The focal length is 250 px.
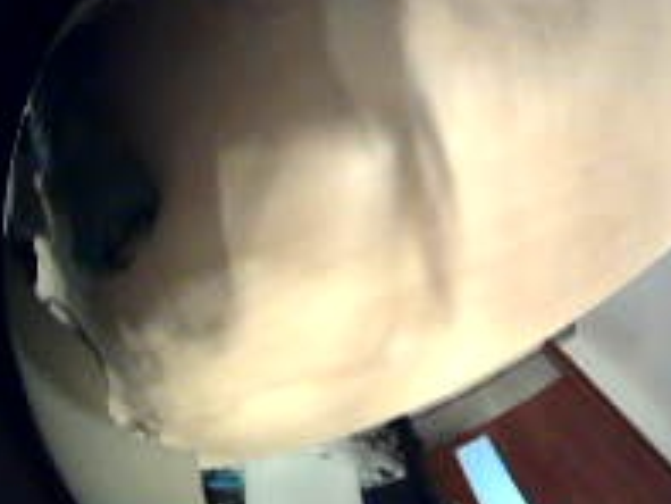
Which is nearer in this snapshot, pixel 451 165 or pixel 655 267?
pixel 451 165

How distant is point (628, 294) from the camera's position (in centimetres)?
45.5

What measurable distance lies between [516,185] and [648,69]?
0.08m

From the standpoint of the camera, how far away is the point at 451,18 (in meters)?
0.04

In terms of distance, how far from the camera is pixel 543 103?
47mm

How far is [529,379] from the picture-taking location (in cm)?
99.2

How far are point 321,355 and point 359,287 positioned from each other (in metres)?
0.03

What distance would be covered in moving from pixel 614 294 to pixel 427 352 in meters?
1.03

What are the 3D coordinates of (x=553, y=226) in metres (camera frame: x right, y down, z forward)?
(0.069, -0.009, 0.061)

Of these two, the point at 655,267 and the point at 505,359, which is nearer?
the point at 505,359

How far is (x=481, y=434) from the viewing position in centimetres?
97.0

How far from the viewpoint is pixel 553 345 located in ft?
3.11

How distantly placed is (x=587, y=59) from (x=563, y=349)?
147.7cm

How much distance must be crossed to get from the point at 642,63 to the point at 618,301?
1034 millimetres

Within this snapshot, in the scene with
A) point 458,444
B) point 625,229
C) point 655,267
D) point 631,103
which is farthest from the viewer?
point 458,444

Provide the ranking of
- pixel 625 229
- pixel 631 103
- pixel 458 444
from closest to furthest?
pixel 631 103 → pixel 625 229 → pixel 458 444

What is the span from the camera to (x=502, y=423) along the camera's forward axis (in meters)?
0.93

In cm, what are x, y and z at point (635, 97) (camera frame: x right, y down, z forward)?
(9.5, -5.9, 3.6)

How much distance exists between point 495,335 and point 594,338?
1326 millimetres

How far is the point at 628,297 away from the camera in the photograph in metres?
0.46

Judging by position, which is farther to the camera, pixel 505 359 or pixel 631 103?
pixel 505 359

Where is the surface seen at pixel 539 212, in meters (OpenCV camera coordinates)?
(0.061, -0.013, 0.060)

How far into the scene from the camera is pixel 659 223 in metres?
0.05
